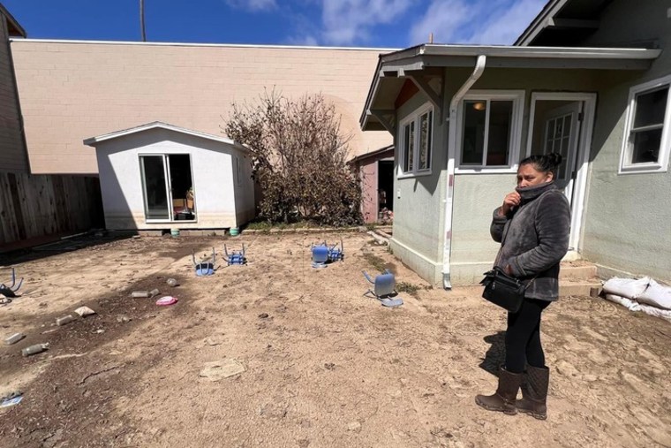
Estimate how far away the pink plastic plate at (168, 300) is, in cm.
430.1
